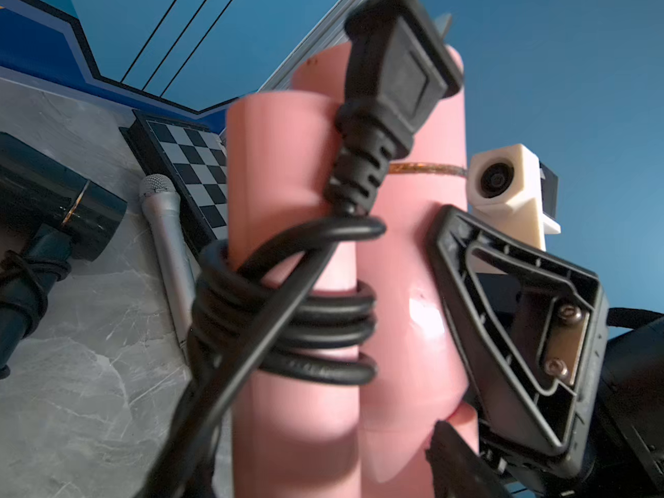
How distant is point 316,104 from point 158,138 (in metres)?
0.498

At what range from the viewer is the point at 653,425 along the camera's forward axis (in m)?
0.172

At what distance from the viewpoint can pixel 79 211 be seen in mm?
307

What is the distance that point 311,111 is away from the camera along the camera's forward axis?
0.076m

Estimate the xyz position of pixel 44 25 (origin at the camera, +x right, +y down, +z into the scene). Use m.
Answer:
(-0.348, -0.253, 0.407)

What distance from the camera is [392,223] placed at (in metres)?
0.104

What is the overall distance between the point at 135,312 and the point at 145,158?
226 mm

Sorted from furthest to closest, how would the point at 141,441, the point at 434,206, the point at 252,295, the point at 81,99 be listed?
the point at 81,99 > the point at 141,441 > the point at 434,206 > the point at 252,295

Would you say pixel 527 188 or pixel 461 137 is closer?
pixel 461 137

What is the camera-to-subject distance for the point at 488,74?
0.581 meters

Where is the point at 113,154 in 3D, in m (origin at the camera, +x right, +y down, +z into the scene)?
(-0.296, -0.120, 0.461)

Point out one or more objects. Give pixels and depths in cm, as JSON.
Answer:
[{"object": "black hair dryer", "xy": [28, 193], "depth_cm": 28.6}, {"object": "plug", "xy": [397, 81], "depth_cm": 7.4}, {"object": "grey microphone", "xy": [166, 241], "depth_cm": 41.6}]

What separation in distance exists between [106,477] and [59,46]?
0.479 metres

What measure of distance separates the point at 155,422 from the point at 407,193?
0.339 metres

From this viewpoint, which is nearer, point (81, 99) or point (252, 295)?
point (252, 295)

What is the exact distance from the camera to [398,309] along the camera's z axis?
0.105m

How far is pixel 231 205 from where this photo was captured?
0.271ft

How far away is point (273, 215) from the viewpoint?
7.6 centimetres
